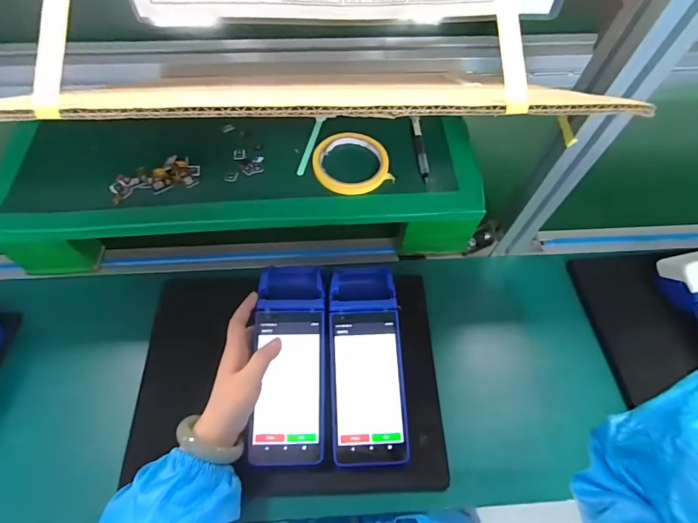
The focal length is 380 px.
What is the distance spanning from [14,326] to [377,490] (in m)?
0.492

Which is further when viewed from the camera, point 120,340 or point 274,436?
point 120,340

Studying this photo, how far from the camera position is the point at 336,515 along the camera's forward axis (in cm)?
40.3

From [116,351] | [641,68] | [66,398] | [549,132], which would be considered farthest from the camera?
[116,351]

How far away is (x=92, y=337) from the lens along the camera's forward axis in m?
0.560

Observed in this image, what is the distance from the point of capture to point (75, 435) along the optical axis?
0.515m

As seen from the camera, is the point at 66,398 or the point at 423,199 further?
the point at 66,398

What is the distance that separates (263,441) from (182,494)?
0.285ft

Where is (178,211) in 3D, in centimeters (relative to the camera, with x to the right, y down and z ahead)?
(-20.6, -6.1, 46.5)

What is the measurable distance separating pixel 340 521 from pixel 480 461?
0.168 m

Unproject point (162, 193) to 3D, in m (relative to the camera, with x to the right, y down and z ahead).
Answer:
(-0.225, -0.082, 0.465)

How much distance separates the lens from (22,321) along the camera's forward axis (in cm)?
49.7

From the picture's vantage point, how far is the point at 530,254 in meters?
0.558

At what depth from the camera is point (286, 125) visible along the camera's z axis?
0.513 metres

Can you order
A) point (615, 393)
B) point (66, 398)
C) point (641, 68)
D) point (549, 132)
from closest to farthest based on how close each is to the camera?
point (641, 68)
point (549, 132)
point (615, 393)
point (66, 398)

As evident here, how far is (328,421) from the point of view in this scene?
0.410m

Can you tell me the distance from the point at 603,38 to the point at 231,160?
40.0 cm

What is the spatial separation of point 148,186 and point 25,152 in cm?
17.8

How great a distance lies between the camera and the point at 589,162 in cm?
37.5

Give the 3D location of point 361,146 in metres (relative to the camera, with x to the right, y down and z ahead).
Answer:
(0.016, -0.147, 0.493)

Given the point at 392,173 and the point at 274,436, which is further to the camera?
the point at 392,173

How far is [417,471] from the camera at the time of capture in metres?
0.414

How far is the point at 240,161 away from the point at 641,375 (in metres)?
0.544
